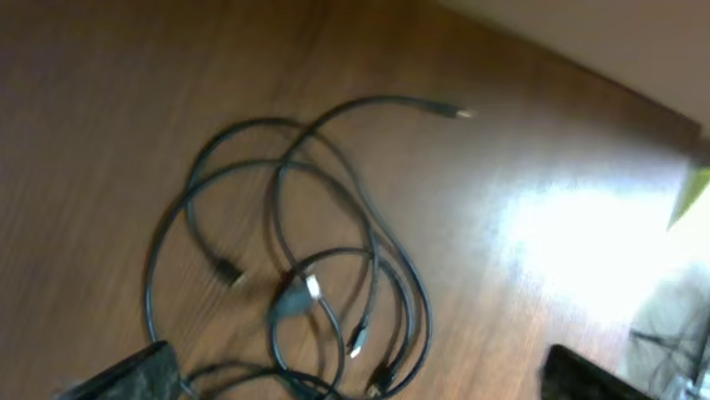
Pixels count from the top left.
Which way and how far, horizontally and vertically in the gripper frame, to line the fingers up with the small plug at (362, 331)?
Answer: You'd move 1 centimeter right and 17 centimeters down.
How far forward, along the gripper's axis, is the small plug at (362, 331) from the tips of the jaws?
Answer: About 23 centimeters along the axis.
